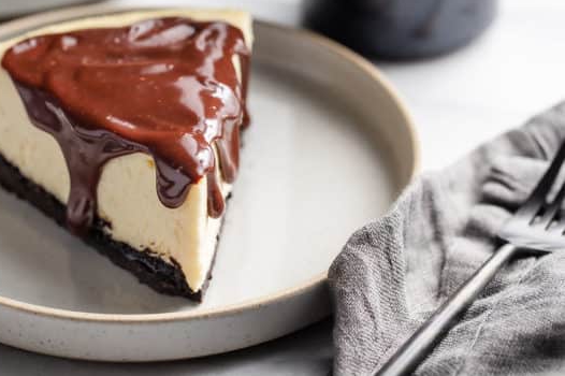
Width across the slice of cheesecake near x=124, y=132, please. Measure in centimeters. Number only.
8.9
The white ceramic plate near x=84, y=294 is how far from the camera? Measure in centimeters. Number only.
53.1
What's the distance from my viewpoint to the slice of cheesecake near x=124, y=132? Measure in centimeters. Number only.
53.0
